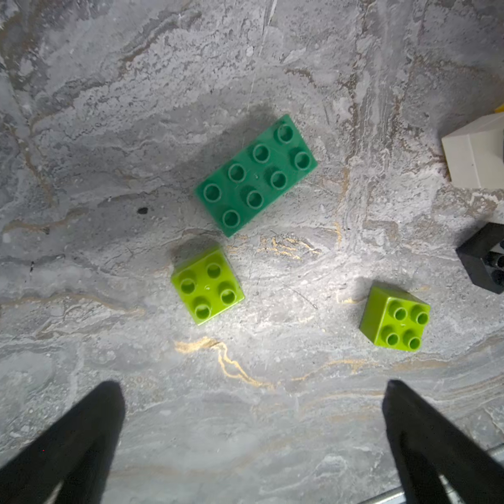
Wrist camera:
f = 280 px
If the lime brick seen at (395, 313) were packed so it is in the same image column as the dark-green rectangular plastic brick seen at (266, 169), would that mean pushing it left?
[A] no
[B] yes
Answer: [B]
If a finger tracing straight across the picture must touch the lime brick seen at (395, 313) before the dark-green rectangular plastic brick seen at (266, 169), does it start from the left or right?
[A] left
[B] right
Answer: [B]
With scissors working down from the picture's top, which of the lime brick seen at (395, 313) or the dark-green rectangular plastic brick seen at (266, 169) do they reach first?
[A] the dark-green rectangular plastic brick
[B] the lime brick
Answer: [A]
